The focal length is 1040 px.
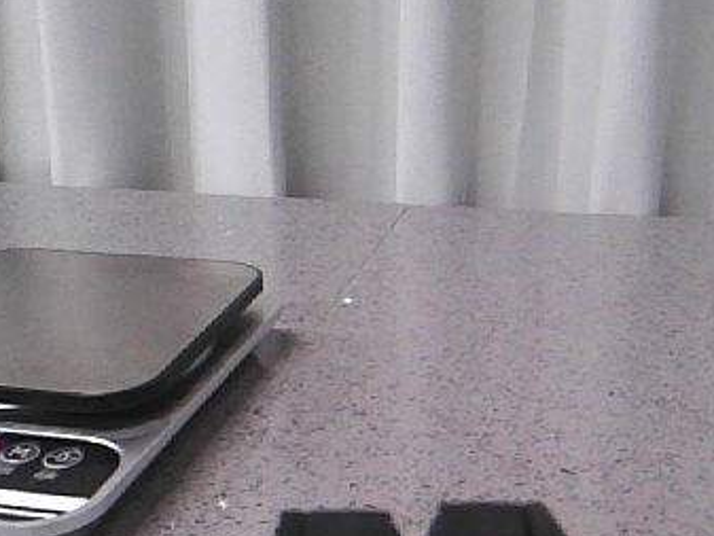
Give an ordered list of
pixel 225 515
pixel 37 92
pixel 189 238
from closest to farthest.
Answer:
pixel 225 515, pixel 189 238, pixel 37 92

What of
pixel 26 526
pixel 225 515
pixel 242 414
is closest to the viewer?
pixel 26 526

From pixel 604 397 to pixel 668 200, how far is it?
332 mm

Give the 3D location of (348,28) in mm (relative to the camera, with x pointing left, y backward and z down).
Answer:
(6, -748, -170)

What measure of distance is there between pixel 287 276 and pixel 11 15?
353mm

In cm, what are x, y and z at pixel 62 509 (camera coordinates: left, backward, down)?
(8.7, -31.2, 7.2)

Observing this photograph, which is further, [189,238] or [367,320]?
[189,238]

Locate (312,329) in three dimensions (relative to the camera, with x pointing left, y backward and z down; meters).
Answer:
(0.022, -0.507, 0.030)

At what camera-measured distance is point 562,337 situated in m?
0.49

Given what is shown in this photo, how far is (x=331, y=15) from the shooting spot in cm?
74.8

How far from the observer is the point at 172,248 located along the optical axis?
642mm

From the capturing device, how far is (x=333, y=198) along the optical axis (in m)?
0.78

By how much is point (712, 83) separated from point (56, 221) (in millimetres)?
447

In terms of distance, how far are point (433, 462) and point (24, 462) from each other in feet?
0.46

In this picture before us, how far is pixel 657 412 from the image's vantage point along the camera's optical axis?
1.362 feet

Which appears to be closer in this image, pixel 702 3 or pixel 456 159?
pixel 702 3

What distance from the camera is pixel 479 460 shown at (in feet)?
1.24

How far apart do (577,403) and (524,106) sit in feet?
1.14

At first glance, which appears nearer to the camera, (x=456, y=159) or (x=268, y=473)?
(x=268, y=473)

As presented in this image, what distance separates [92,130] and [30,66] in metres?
0.07

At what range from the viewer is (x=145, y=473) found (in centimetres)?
36.8

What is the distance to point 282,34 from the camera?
741 mm

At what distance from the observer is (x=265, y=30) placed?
730 millimetres
